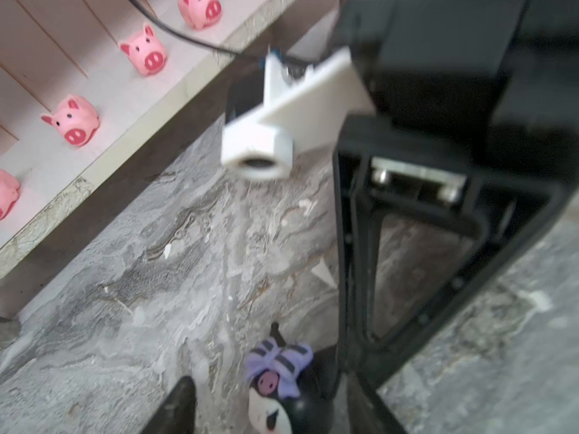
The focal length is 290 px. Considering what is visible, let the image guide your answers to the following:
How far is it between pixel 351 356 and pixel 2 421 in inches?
10.45

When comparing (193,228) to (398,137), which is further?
(193,228)

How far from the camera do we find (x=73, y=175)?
0.205 meters

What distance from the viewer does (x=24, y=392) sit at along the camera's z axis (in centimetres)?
20.0

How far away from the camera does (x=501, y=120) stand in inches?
2.43

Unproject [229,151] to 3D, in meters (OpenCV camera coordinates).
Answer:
(-0.030, -0.029, 0.137)

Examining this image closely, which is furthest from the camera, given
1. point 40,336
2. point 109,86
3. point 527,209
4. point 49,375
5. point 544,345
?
point 109,86

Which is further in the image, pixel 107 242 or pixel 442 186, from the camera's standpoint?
pixel 107 242

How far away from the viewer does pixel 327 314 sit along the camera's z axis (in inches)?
5.93

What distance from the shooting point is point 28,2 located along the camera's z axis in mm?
372

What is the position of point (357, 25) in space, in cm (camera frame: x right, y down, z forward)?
(1.8, -4.8, 7.9)

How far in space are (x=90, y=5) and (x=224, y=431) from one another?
0.541 meters

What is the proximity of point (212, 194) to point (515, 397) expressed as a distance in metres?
0.209

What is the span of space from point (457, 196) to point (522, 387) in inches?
3.28

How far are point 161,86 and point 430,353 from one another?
246 millimetres

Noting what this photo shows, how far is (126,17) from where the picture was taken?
17.33 inches

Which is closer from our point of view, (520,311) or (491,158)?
(491,158)

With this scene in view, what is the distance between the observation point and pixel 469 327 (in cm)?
12.7

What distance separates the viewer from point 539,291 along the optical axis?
0.411 feet

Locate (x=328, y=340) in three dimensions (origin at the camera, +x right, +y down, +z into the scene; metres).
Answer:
(0.019, 0.058, 0.144)

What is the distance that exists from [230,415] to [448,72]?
0.520 feet

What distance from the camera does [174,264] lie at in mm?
210

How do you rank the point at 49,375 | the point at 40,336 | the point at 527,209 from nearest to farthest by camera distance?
the point at 527,209, the point at 49,375, the point at 40,336
